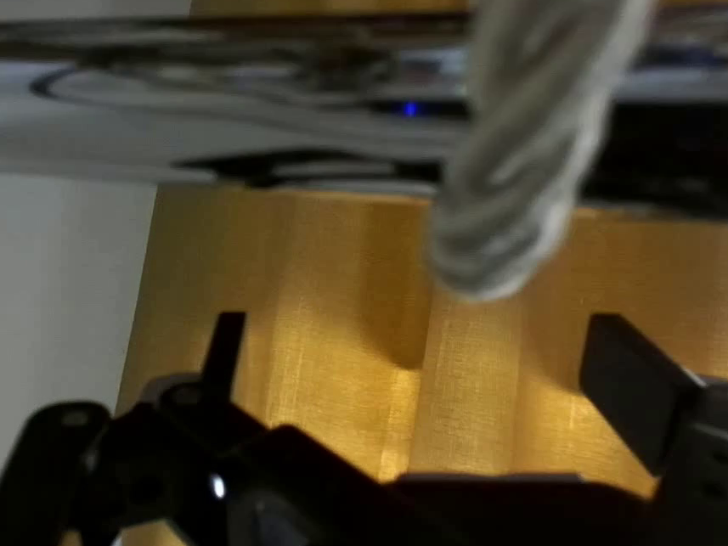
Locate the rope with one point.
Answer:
(538,114)

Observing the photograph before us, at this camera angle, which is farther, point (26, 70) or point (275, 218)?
point (275, 218)

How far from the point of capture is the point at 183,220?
100.7 cm

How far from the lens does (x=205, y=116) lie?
0.274ft

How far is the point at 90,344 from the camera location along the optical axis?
1.19 metres

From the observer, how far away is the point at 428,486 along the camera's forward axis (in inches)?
3.82

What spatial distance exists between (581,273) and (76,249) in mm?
984

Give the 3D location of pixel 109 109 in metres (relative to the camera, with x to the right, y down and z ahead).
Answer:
(-0.037, -0.024, 0.087)

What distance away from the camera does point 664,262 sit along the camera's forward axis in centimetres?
79.6

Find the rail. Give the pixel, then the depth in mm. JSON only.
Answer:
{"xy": [172, 114], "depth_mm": 85}

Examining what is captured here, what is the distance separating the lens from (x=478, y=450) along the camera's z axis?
0.78 metres

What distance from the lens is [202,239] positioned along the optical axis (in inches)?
38.83

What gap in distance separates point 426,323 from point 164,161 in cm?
79.1

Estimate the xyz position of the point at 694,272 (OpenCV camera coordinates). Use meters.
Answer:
(0.385, -0.001, 0.780)

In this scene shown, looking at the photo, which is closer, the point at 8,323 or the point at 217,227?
the point at 217,227

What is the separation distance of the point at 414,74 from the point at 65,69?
51 mm

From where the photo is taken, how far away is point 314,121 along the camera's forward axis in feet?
0.27

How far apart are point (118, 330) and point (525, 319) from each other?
78.5cm

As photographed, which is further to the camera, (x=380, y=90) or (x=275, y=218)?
(x=275, y=218)
